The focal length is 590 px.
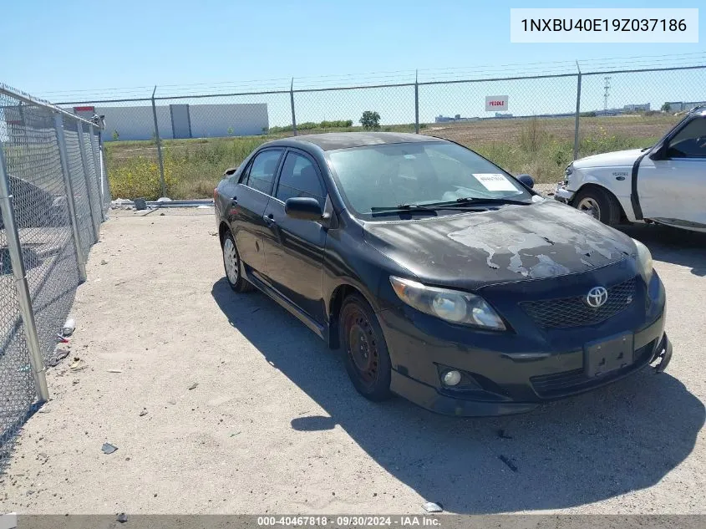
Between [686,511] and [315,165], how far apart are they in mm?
3290

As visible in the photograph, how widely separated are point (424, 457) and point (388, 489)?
34cm

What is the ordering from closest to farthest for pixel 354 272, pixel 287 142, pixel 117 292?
pixel 354 272 → pixel 287 142 → pixel 117 292

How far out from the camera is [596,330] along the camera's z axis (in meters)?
3.19

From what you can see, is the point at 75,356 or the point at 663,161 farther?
the point at 663,161

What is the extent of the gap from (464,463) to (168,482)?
160cm

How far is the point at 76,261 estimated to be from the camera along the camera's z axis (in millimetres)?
7234

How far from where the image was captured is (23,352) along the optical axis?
4328mm

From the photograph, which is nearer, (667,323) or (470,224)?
(470,224)

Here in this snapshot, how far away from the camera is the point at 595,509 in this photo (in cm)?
275

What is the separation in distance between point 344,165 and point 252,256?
5.09 feet

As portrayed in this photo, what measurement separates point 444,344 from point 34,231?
4.50m

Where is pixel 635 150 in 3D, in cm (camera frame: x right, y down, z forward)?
(378, -152, 785)

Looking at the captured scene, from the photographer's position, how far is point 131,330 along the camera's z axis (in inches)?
216

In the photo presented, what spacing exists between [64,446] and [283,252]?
82.5 inches

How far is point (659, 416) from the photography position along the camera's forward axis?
11.4 feet

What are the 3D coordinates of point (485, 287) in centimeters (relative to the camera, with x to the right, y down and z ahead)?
(72, 12, 319)

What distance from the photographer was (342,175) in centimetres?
441

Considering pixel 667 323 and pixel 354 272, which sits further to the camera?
pixel 667 323

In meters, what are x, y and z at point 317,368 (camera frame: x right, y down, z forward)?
(-0.27, 0.79, 4.45)

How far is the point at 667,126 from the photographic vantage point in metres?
23.2

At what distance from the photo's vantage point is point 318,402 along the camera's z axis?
3922 mm

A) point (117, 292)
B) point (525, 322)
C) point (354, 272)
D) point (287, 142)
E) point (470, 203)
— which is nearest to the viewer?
point (525, 322)
